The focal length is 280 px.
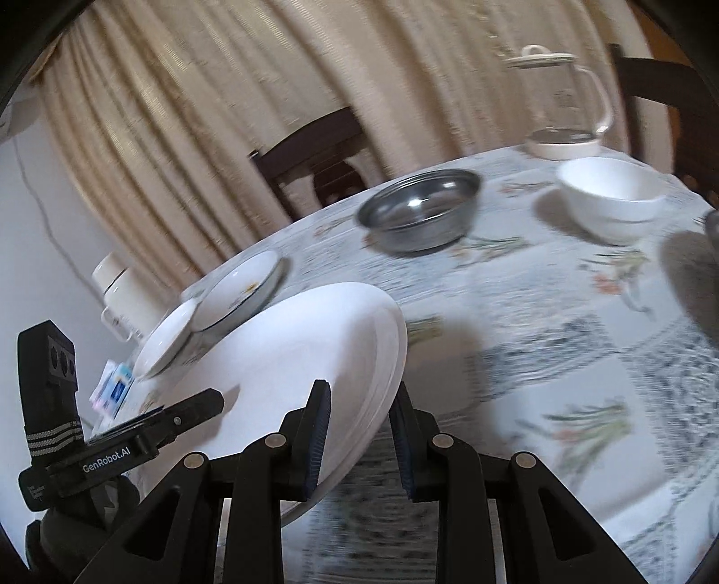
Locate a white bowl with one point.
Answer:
(607,198)

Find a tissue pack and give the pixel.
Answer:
(113,391)

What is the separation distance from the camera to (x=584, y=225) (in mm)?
173

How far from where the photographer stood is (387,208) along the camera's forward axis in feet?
1.052

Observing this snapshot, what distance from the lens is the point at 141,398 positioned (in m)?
0.365

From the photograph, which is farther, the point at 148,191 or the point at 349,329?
the point at 148,191

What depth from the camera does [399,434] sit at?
0.087 meters

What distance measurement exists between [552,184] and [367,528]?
40.6 cm

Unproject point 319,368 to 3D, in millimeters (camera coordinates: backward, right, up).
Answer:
(-176, -27, -34)

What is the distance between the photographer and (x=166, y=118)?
0.523m

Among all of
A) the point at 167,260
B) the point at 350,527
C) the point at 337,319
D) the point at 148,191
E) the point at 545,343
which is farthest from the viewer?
the point at 167,260

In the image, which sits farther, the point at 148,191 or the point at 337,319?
the point at 148,191

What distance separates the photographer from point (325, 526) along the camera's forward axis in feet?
0.413

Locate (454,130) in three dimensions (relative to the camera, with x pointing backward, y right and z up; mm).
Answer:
(-576, 241, 484)

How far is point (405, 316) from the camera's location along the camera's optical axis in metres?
0.225

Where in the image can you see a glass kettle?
(562, 108)

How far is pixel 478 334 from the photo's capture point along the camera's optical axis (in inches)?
7.01

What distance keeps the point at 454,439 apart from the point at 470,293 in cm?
15.5

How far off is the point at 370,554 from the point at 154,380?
0.467m

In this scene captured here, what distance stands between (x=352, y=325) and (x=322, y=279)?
0.173 meters
